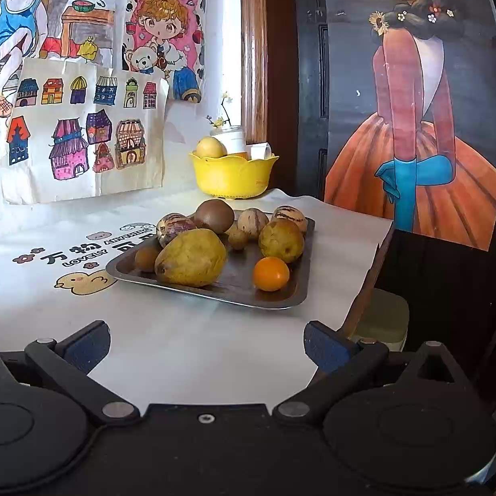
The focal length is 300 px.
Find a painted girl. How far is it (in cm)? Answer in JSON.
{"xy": [404, 169], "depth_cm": 73.7}
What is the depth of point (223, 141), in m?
0.64
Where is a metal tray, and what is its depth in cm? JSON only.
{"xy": [242, 263], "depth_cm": 35.6}
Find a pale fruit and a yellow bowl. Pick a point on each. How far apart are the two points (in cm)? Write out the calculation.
Pale fruit: at (208, 147), depth ≈ 61.2 cm
Yellow bowl: at (228, 176), depth ≈ 63.4 cm
Offset in the image plane ≈ 7.3 cm
Depth offset = 63.4 − 61.2 = 2.2 cm
Straight-line distance = √(offset in the image plane² + depth offset²) = √(7.3² + 2.2²) = 7.6 cm
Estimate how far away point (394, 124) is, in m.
0.71
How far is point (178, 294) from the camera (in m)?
0.28
